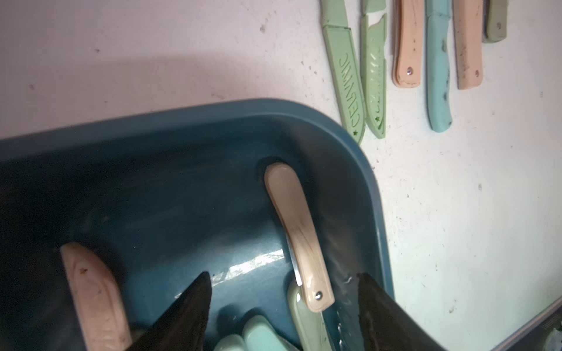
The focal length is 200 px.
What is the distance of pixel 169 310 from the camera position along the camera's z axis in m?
0.070

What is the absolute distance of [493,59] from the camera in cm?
18.5

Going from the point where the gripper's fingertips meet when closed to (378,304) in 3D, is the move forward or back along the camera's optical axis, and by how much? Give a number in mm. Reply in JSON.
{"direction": "back", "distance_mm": 21}

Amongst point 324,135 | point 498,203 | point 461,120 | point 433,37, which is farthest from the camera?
point 498,203

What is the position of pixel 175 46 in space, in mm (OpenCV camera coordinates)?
(-63, -70, 115)

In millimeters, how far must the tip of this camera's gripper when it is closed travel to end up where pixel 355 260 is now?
45

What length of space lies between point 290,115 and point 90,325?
0.135m

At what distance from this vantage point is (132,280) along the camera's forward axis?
11.6 centimetres

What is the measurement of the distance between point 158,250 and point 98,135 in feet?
0.287

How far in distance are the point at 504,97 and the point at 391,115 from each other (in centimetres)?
13.7

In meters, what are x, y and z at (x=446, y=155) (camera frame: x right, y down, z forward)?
(0.150, -0.015, 0.179)

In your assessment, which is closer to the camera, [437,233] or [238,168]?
[238,168]

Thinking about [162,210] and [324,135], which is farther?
[162,210]

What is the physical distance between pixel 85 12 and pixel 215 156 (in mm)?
96

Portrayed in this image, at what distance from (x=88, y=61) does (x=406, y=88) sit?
21.4cm

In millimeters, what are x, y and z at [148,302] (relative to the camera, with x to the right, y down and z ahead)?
(-81, 74, 120)

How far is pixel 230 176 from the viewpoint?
0.412 feet

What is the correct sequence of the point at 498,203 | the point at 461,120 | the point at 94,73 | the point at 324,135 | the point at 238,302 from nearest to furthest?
1. the point at 324,135
2. the point at 94,73
3. the point at 238,302
4. the point at 461,120
5. the point at 498,203

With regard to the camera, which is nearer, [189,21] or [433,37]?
[189,21]

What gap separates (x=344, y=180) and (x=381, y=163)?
0.270ft

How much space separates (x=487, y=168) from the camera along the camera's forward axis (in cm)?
19.5

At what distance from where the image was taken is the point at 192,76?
11.9 cm

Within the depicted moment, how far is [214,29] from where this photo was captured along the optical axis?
120 millimetres

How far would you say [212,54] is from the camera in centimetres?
12.1

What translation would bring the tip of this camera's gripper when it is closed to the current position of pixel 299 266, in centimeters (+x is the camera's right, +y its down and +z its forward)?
(1.1, 0.7, 3.2)

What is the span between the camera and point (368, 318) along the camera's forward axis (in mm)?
82

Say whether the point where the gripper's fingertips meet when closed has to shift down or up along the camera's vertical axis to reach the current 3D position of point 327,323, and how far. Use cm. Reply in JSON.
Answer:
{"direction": "down", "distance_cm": 5.6}
